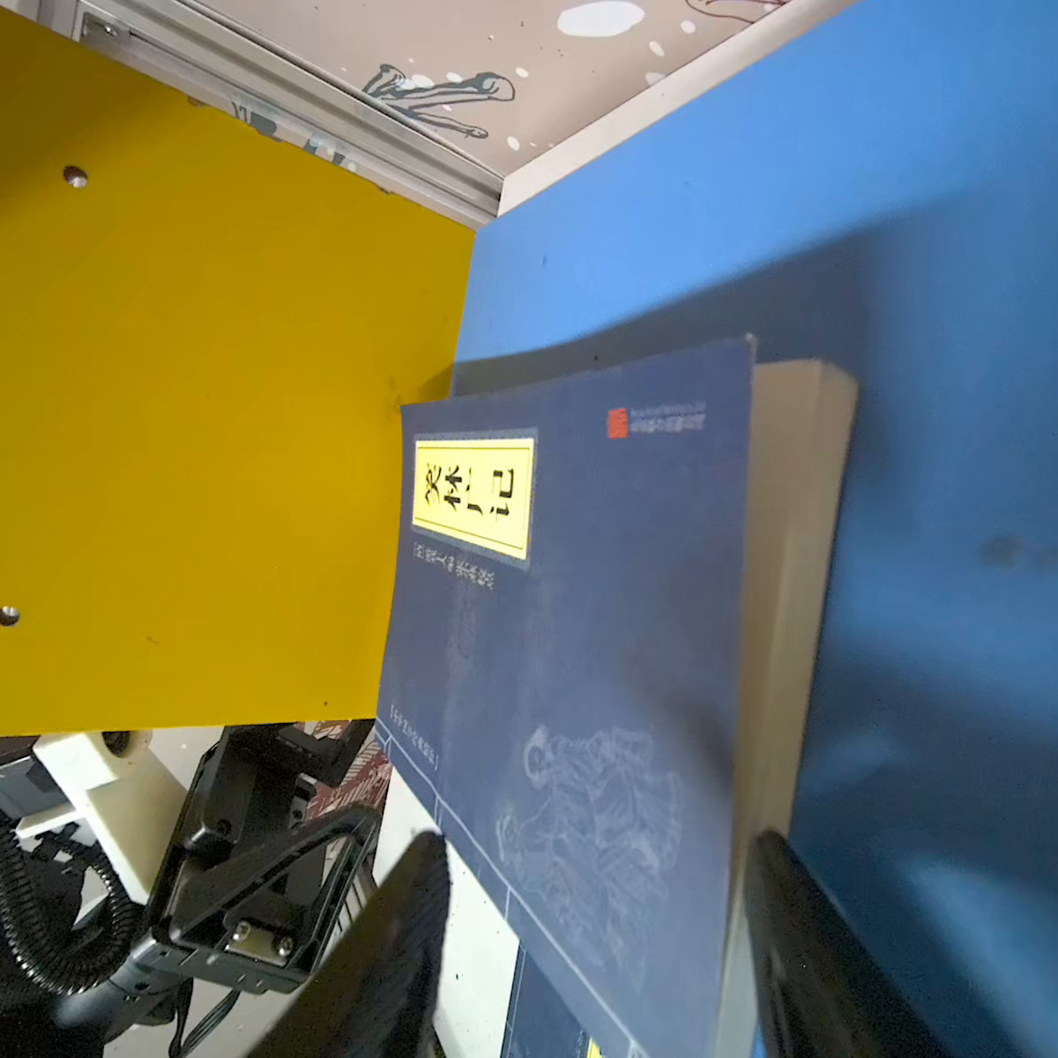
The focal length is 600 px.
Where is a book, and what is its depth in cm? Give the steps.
Position in the image: (621, 501)
Opposite edges: (540, 971), (635, 361)
Span in the image = sqrt((635 - 540)**2 + (971 - 361)**2) = 617 px
Physical span ~ 12.5 cm
Depth = focal length * physical span / span in the image = 600 * 12.5 / 617 = 12.2 cm
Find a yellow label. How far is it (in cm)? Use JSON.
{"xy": [473, 479], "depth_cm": 18.3}
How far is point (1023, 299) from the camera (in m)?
0.083
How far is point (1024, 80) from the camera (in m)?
0.087
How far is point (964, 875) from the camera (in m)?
0.081
